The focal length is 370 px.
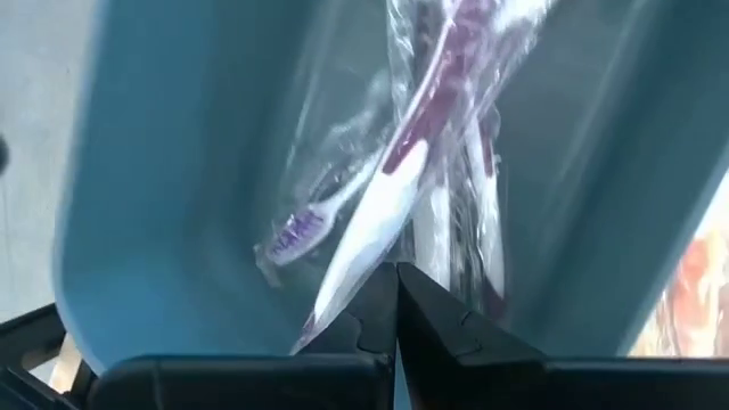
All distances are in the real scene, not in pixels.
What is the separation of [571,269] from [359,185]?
78mm

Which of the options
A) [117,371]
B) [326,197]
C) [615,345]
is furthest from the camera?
[326,197]

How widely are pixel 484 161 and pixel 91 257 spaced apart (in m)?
0.125

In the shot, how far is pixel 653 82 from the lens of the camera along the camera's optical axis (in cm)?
11.4

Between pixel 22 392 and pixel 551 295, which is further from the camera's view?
pixel 22 392

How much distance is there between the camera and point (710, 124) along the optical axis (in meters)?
0.093

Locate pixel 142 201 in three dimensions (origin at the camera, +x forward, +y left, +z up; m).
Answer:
(0.115, 0.070, 0.002)

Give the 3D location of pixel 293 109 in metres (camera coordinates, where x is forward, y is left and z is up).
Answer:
(0.141, 0.028, 0.038)

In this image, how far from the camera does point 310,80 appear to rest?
139 millimetres

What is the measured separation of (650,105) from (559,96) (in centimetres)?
2.6

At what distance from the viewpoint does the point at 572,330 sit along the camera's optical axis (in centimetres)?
11.2

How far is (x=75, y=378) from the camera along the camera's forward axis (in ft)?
0.572

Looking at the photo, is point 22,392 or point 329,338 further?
point 22,392

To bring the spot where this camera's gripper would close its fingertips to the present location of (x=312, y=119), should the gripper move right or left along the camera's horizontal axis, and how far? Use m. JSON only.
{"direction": "left", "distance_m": 0.031}

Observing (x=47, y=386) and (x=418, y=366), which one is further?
(x=47, y=386)

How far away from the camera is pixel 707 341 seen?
0.434 ft

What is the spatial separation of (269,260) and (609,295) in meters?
0.118

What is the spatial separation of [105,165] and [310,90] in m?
0.072

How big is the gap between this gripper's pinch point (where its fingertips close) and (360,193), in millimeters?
40

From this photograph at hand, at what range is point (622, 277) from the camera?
102 mm

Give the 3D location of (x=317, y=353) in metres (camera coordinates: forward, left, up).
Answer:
(0.057, 0.008, -0.022)

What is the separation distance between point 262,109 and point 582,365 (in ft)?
0.425

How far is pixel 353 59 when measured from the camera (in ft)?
0.445

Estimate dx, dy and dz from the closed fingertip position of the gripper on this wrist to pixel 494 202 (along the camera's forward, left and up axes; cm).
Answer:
(1.9, -3.5, 2.1)

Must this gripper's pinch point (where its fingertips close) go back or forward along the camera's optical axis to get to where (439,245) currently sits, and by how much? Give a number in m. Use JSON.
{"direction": "forward", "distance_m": 0.019}

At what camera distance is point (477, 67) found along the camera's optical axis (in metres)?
0.120

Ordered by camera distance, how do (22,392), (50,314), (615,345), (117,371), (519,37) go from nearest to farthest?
1. (117,371)
2. (615,345)
3. (519,37)
4. (22,392)
5. (50,314)
